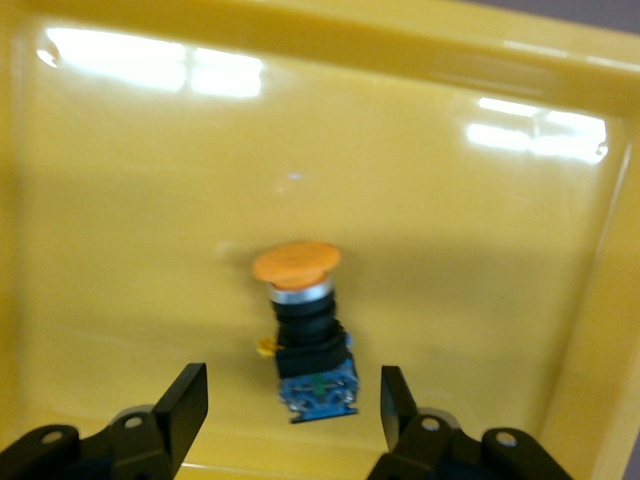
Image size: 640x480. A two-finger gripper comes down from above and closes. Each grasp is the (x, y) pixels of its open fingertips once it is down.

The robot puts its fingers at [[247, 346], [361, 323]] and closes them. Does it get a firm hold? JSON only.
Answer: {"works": true}

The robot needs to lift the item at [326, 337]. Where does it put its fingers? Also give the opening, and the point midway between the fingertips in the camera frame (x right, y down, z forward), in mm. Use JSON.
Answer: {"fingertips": [[237, 334], [366, 313]], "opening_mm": 64, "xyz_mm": [-10, 41, 190]}

